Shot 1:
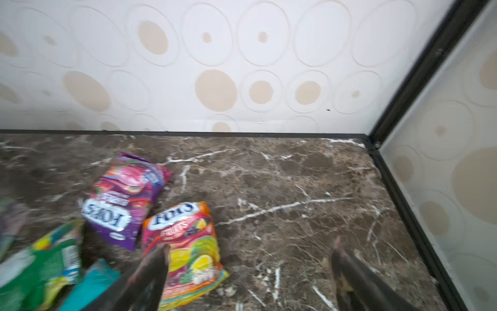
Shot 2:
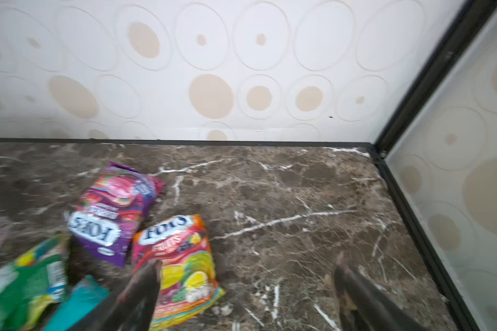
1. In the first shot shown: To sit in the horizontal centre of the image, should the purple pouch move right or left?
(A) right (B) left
A
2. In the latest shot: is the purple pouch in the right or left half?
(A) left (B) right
A
